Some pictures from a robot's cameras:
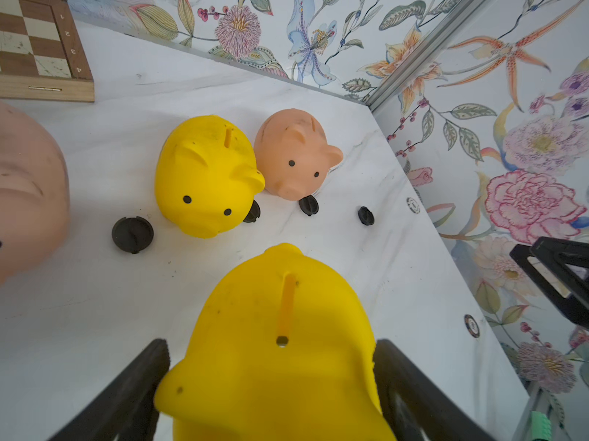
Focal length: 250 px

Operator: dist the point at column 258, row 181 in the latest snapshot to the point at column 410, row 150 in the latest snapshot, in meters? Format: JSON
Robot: {"result_m": 0.638}
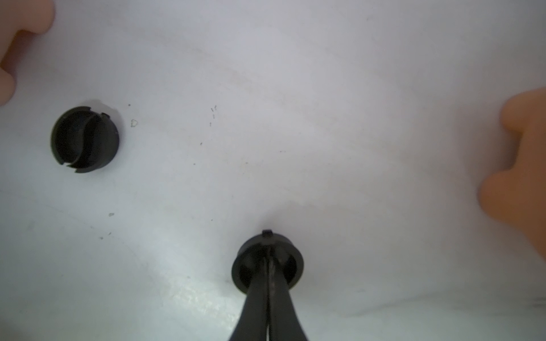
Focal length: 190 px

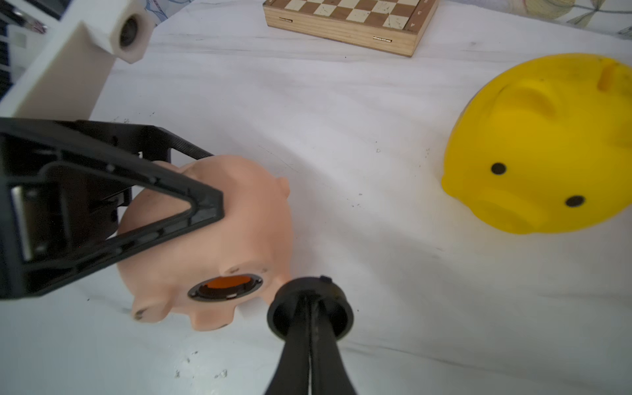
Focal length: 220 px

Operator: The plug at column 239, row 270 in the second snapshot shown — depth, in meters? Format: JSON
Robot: {"result_m": 0.096}
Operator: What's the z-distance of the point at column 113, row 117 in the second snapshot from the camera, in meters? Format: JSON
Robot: {"result_m": 0.115}
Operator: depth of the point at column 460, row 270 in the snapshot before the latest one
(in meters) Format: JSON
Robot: {"result_m": 0.110}
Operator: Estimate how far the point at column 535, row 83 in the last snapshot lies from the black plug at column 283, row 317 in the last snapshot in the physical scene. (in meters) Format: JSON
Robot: {"result_m": 0.167}
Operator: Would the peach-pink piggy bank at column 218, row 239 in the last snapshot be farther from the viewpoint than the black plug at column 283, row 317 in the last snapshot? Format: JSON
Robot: {"result": true}
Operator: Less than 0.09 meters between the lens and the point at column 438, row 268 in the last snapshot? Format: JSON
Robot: {"result": false}
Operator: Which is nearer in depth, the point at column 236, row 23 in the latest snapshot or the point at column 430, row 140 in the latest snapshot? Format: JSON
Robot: {"result": "point at column 430, row 140 in the latest snapshot"}
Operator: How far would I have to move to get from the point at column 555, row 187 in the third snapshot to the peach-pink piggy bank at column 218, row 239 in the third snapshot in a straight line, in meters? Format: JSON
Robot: {"result_m": 0.187}
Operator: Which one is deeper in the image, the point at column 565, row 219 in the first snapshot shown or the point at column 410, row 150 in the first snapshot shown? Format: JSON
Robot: {"result": "point at column 410, row 150 in the first snapshot shown"}
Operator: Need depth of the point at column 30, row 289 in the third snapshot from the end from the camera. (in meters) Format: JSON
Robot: {"result_m": 0.175}
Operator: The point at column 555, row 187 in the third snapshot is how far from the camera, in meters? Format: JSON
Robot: {"result_m": 0.122}
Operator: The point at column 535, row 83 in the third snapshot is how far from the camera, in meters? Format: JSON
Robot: {"result_m": 0.117}
